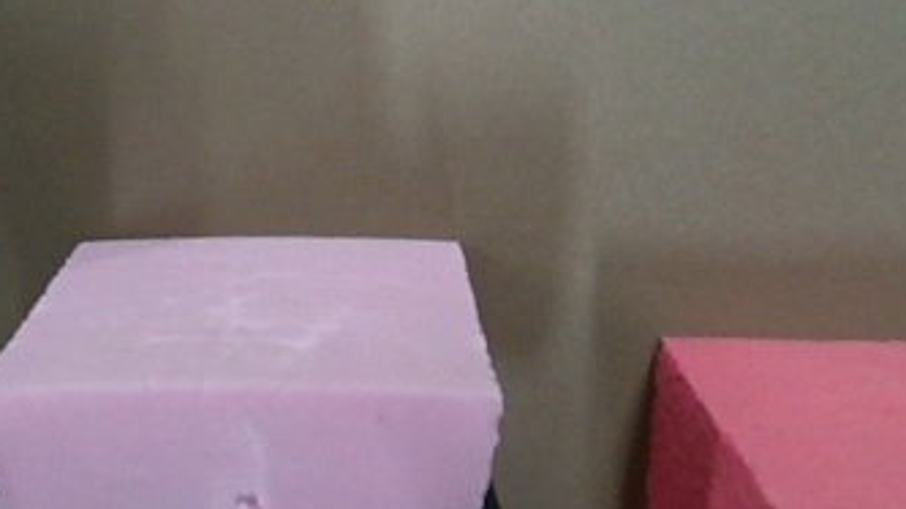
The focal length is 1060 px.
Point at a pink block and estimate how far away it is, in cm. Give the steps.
Location: (238, 434)
Edges: (1, 506), (477, 506)
Size in pixels = 477 - 1 = 476 px
Actual size ~ 5.6 cm
Depth = focal length * actual size / size in pixels = 1060 * 5.6 / 476 = 12.5 cm
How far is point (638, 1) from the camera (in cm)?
16.6
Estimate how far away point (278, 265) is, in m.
0.156
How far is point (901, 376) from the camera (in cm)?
16.3
